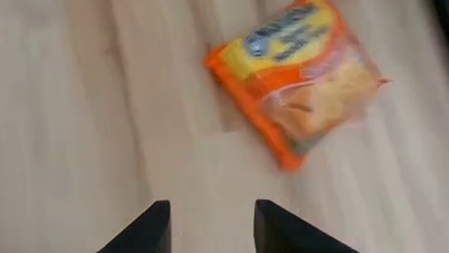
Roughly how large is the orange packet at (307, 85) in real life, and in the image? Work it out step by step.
Physical size ≈ 10.5 cm
Edge pixels: (263, 26), (337, 125)
Size in pixels = sqrt((337 - 263)^2 + (125 - 26)^2) = 124 px
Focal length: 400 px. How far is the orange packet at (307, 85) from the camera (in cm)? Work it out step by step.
Depth = focal length * physical size / size in pixels = 400 * 10.5 / 124 = 33.9 cm
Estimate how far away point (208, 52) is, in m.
0.34
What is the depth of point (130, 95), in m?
0.30
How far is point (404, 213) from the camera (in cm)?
36.9
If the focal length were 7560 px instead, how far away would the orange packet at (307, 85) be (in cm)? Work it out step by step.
Depth = focal length * physical size / size in pixels = 7560 * 10.5 / 124 = 640.2 cm
